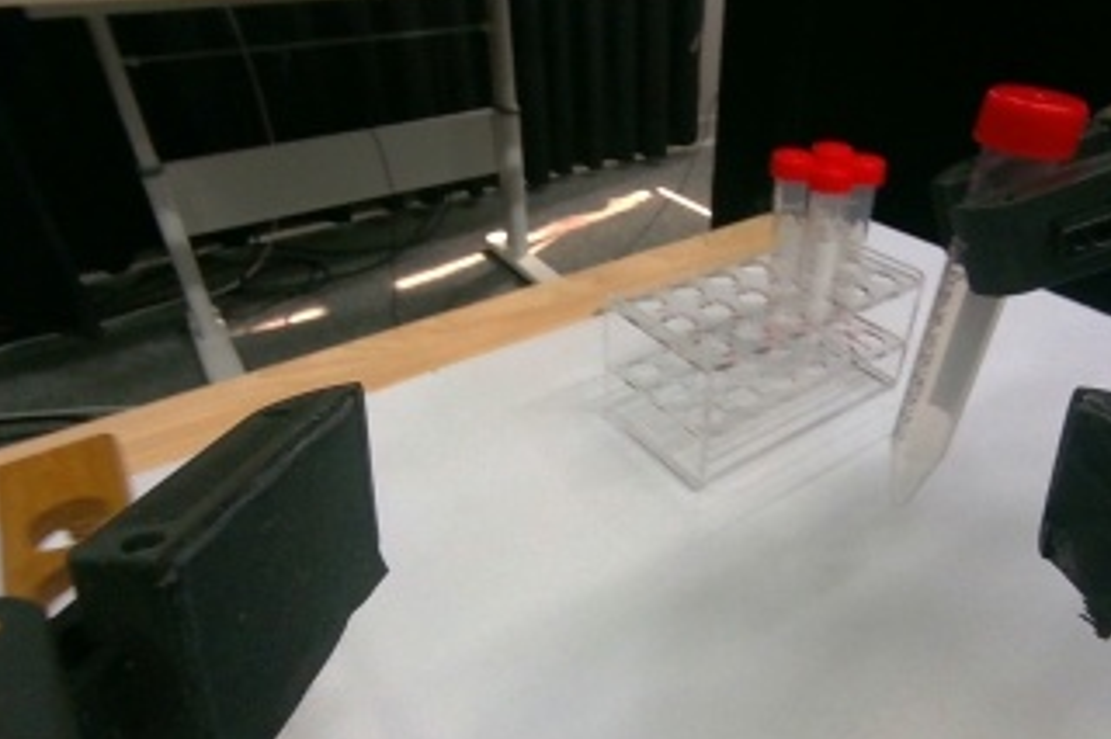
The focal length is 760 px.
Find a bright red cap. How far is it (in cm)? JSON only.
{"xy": [1029, 119], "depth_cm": 16.4}
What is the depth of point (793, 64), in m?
1.427
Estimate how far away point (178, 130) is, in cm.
173.1
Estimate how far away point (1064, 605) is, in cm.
31.2
